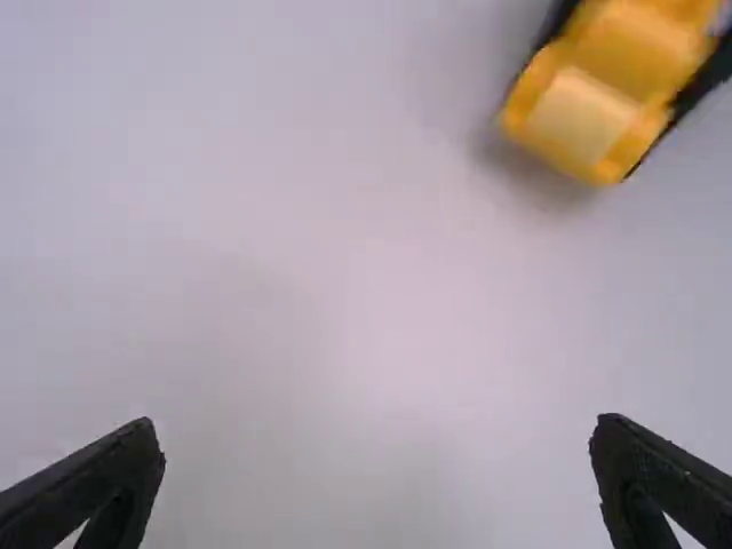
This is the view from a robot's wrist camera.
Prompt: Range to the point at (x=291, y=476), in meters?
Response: That's 0.16 m.

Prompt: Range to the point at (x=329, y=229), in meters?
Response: That's 0.19 m.

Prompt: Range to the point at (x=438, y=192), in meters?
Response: That's 0.20 m.

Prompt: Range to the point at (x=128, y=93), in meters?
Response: That's 0.20 m.

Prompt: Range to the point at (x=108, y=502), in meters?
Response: That's 0.08 m.

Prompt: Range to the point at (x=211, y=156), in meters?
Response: That's 0.20 m.

